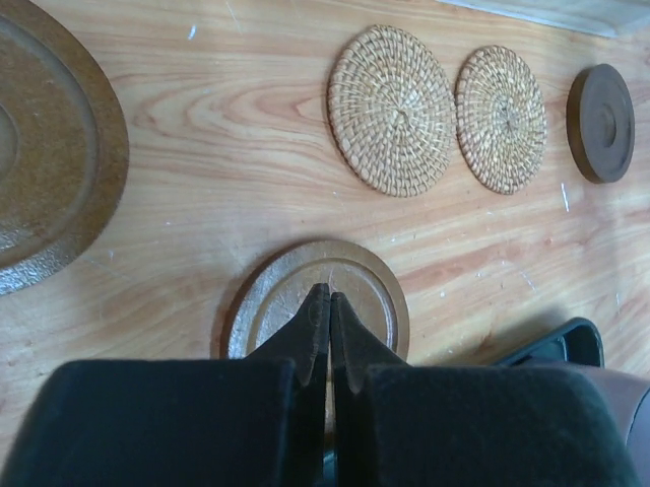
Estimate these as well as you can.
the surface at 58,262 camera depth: 14.1 cm.
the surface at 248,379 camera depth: 3.4 cm.
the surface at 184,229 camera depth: 17.5 cm.
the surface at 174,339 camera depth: 17.3 cm.
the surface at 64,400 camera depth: 3.2 cm.
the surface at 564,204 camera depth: 34.5 cm.
